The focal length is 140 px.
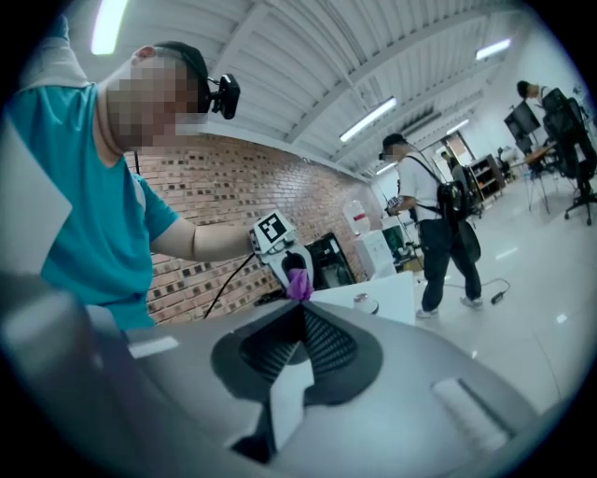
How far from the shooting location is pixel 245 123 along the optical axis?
5.288ft

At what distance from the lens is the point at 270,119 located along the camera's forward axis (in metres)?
1.718

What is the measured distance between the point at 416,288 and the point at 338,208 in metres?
1.643

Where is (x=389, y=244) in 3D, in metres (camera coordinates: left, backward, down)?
(-1.839, -2.592, 0.230)

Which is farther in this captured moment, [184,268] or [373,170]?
[373,170]

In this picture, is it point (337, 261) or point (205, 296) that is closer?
point (205, 296)

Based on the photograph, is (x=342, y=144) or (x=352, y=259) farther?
(x=342, y=144)

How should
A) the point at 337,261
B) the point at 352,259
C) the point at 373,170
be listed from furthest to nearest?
the point at 373,170 → the point at 352,259 → the point at 337,261

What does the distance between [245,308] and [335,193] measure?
7.606ft

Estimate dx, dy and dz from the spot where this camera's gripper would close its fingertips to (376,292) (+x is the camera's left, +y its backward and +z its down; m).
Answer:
(-0.312, -0.387, 0.184)

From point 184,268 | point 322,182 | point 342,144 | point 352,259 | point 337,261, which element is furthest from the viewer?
point 342,144

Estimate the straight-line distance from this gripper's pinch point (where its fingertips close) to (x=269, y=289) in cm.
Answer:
99.7

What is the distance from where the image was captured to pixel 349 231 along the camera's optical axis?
7.582 ft

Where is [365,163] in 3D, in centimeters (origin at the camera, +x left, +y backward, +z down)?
(-215.9, -411.7, -226.1)

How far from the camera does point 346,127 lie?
2.422m

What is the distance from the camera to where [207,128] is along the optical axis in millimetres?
1101

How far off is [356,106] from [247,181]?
2.403m

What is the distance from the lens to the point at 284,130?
2.028 m

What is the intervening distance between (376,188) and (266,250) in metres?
5.900

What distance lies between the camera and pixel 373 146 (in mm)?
3389

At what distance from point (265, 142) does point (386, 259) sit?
2.124m

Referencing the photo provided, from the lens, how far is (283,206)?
4.735ft

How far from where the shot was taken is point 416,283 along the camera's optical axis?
134.7 centimetres

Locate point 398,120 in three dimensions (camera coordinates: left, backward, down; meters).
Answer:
(-2.400, -2.436, -2.701)

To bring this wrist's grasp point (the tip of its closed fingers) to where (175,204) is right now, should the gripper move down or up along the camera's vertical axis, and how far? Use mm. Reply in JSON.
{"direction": "up", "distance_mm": 238}

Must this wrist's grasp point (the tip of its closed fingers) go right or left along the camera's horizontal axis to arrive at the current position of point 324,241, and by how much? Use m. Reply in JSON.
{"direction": "right", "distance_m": 0.181}

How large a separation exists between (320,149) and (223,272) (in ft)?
10.336
